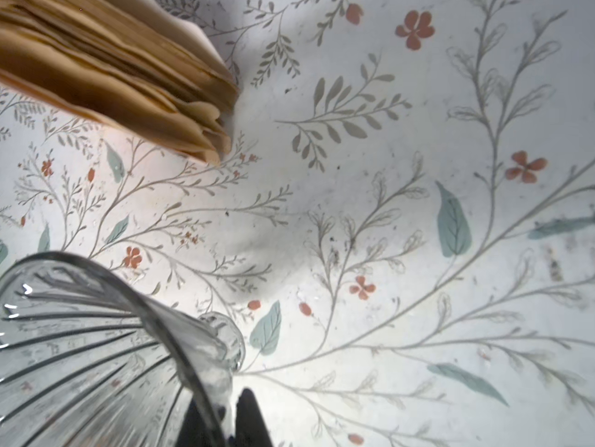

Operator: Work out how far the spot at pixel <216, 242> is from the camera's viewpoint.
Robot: 19.3 cm
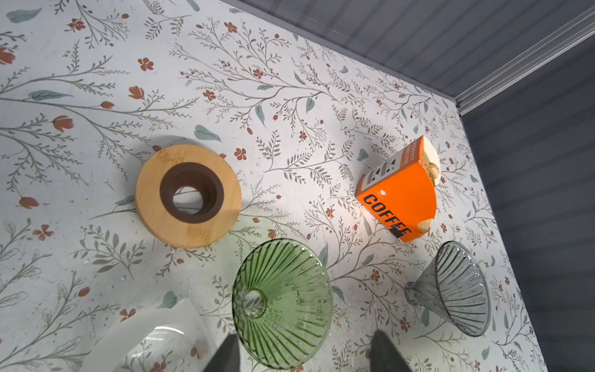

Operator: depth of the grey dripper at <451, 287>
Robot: 40.4 cm
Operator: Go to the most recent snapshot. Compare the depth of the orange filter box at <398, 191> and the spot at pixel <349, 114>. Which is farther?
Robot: the spot at pixel <349, 114>
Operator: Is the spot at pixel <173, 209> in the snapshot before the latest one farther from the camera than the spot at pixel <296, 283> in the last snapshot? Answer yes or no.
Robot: no
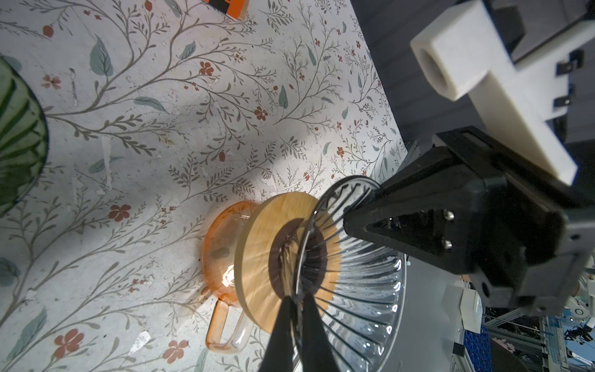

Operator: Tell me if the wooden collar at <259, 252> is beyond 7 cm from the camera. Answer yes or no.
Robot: yes
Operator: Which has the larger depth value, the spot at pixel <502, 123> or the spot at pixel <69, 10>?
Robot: the spot at pixel <69, 10>
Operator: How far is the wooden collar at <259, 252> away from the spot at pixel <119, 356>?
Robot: 14.2 cm
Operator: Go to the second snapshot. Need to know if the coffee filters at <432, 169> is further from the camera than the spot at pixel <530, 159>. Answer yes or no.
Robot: no
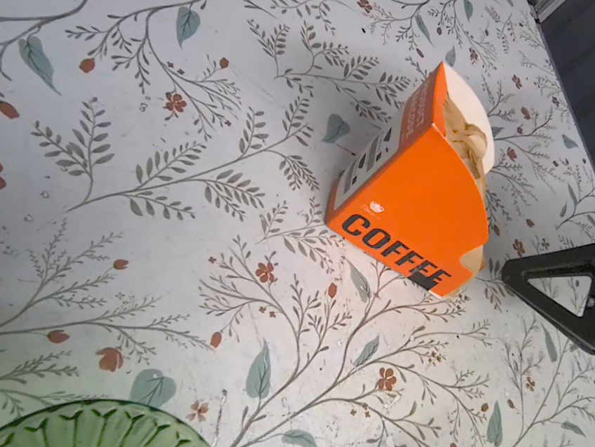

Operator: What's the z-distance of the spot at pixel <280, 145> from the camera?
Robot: 35.0 cm
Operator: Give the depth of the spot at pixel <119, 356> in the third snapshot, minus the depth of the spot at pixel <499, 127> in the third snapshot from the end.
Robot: -55.7 cm
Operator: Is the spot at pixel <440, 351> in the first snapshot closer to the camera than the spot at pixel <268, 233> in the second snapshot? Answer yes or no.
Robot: yes
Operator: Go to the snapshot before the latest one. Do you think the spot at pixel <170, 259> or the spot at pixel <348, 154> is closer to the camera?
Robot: the spot at pixel <170, 259>
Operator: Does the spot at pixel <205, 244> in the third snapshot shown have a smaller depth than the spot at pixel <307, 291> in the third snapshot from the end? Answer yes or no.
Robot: yes
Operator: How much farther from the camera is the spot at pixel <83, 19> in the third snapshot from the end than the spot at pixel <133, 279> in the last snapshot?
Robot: 4.3 cm
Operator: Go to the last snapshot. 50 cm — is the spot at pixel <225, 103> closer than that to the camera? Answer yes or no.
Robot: yes
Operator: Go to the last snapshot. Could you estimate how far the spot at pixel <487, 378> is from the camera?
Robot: 35.1 cm
